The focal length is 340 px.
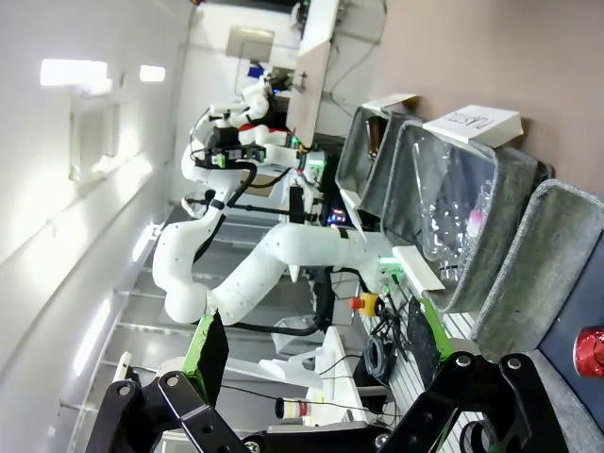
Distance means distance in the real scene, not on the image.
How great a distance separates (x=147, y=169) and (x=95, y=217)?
1.519 metres

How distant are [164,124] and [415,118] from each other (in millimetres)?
4998

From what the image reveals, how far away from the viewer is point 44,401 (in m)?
2.057

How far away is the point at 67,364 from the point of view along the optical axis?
2.533m

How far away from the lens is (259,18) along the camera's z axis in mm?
4984

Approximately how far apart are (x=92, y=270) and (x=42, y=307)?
950 millimetres

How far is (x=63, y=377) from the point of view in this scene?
2434 mm

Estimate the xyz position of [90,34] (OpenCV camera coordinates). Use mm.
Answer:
(-1976, -1850, 2397)

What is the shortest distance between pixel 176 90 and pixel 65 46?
306.5cm

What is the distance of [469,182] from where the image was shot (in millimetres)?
507

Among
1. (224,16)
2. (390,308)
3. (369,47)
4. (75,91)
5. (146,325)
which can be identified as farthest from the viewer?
(224,16)

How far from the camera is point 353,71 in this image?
7.190 ft

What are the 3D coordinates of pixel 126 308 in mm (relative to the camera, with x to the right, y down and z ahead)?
(-2180, 941, 3855)

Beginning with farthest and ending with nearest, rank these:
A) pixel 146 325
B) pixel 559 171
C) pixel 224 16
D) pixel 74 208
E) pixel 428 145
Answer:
pixel 224 16
pixel 146 325
pixel 74 208
pixel 428 145
pixel 559 171

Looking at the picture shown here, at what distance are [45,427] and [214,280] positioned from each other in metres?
3.004

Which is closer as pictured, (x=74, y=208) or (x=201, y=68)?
(x=74, y=208)

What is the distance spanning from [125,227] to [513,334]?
14.332 ft

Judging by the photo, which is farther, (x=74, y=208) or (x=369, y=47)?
(x=74, y=208)

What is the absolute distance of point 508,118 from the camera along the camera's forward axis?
37.5 centimetres

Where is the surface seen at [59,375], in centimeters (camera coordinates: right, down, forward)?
(-218.0, 128.5, 237.0)

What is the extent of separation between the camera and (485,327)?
0.336 metres

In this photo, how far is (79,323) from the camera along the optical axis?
2.842m

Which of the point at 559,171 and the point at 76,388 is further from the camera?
the point at 76,388
